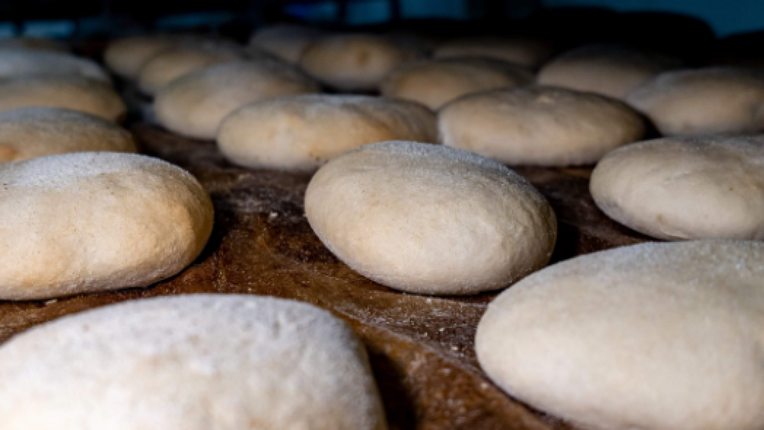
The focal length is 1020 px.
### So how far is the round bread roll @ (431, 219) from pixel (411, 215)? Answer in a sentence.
The distance is about 1.1cm.

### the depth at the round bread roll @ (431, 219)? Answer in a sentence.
Its depth is about 53.3cm.

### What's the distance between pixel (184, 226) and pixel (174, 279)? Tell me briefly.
~3.0cm

